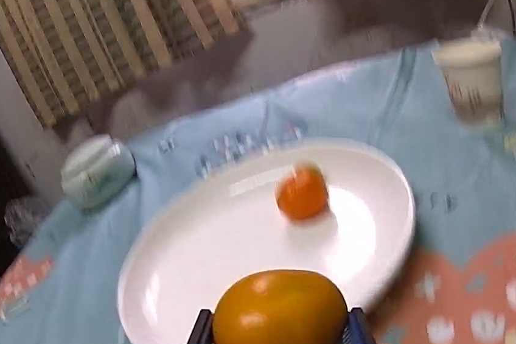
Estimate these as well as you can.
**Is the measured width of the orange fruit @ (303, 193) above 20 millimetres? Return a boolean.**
True

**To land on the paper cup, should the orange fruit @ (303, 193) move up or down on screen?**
up

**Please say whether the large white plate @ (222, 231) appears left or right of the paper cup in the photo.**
left

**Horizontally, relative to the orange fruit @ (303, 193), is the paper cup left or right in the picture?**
right

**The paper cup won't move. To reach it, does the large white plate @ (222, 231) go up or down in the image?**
up

